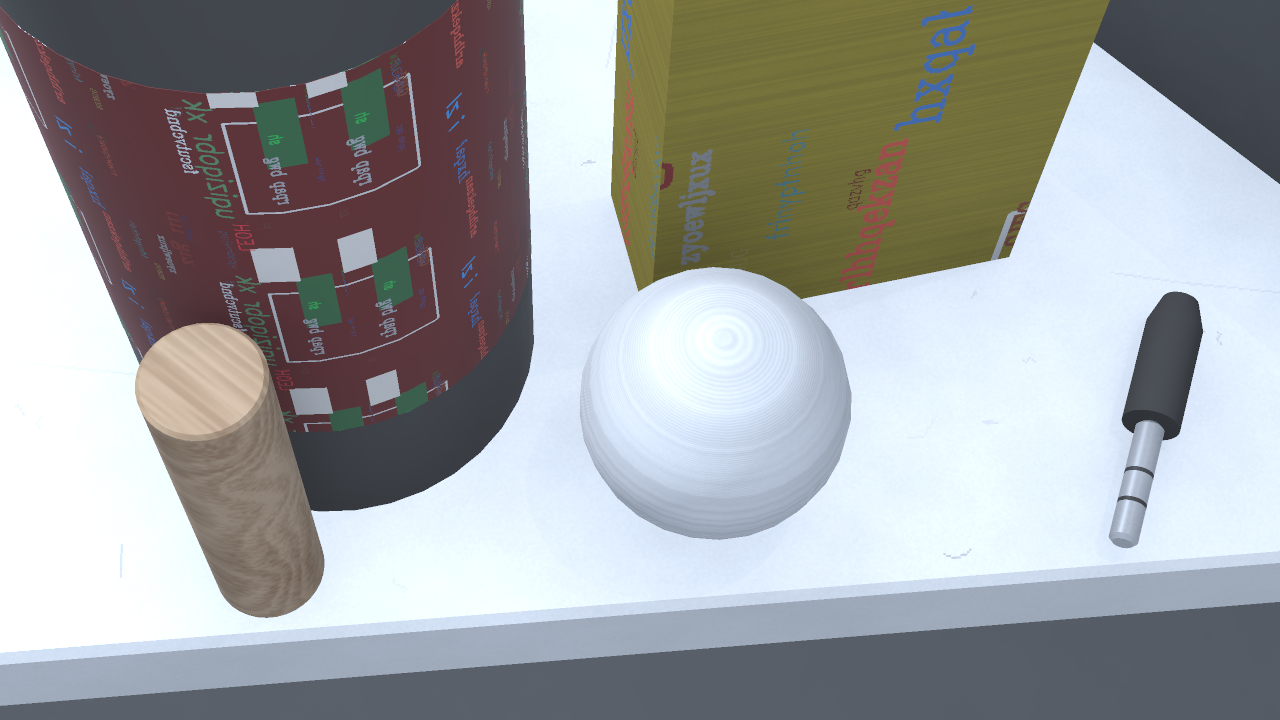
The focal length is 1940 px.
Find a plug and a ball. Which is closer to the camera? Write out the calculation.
Plug: pixel (1155, 404), depth ≈ 42.6 cm
Ball: pixel (715, 403), depth ≈ 37.7 cm
Comparison: 37.7 < 42.6
Closer: ball
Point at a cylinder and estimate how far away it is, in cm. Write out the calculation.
Pixel: (232, 465)
Endpoints: (178, 495), (291, 445)
Span in the image = √((291 − 178)² + (495 − 445)²) = 124 px
Physical span ≈ 2.2 cm
Depth = focal length × physical span ÷ span in the image = 1940 × 2.2 ÷ 124 = 34.4 cm
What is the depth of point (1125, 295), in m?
0.454
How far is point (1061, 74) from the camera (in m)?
0.391
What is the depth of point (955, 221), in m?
0.435
